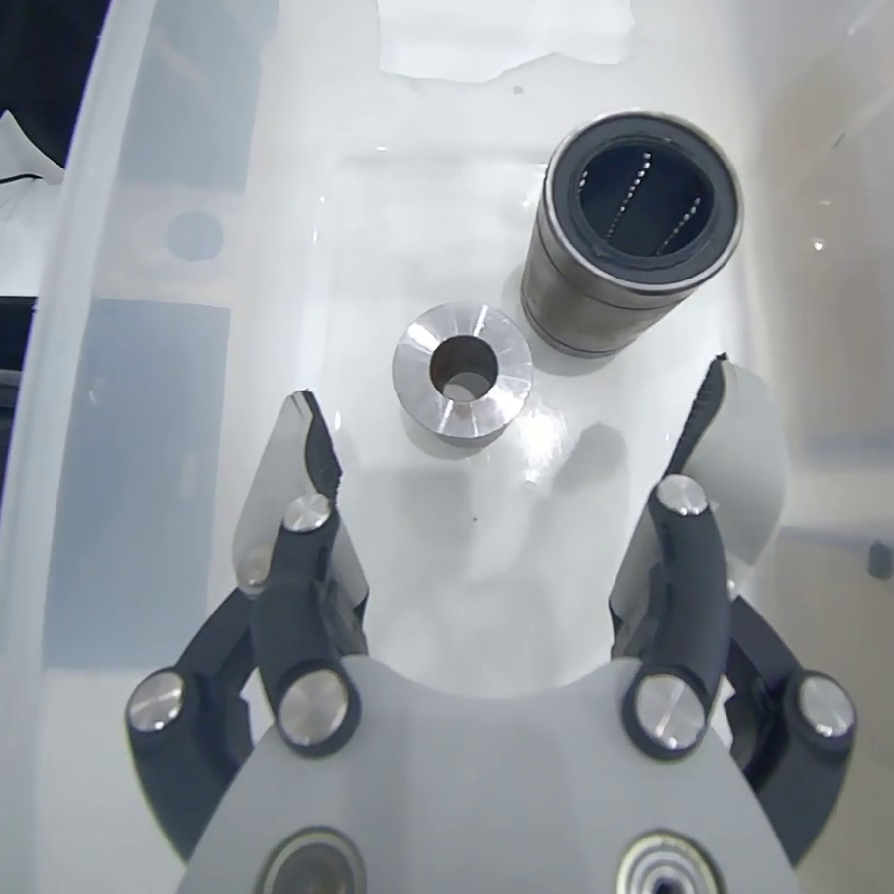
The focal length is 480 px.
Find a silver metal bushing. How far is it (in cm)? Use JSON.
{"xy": [636, 218], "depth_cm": 14.1}
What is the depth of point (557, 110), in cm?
17.1
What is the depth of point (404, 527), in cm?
16.8
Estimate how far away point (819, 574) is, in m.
0.141
